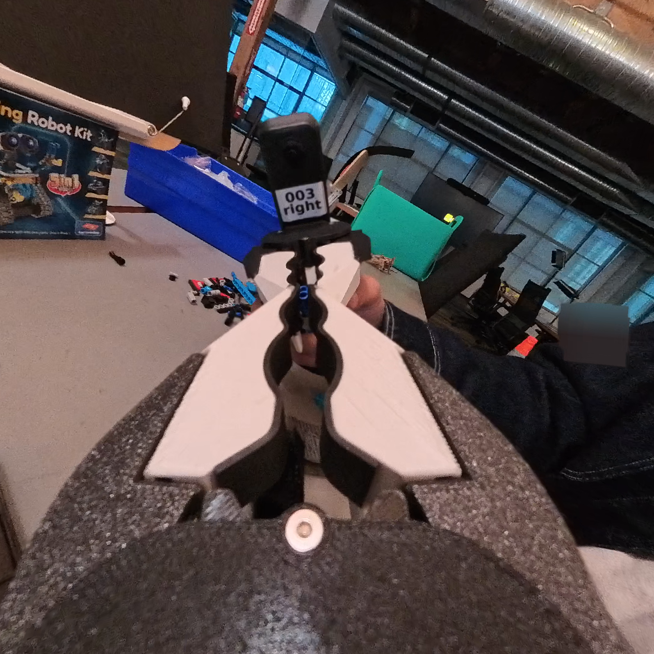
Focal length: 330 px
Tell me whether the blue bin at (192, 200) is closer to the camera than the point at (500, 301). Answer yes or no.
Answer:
Yes.
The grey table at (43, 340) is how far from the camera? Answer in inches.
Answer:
9.2 in.
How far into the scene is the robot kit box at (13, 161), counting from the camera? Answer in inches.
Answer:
10.8 in.
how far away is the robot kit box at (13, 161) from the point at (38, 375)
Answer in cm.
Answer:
21.0 cm.
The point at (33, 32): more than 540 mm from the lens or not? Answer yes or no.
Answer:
No.
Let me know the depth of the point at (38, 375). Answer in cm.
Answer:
21.0 cm.
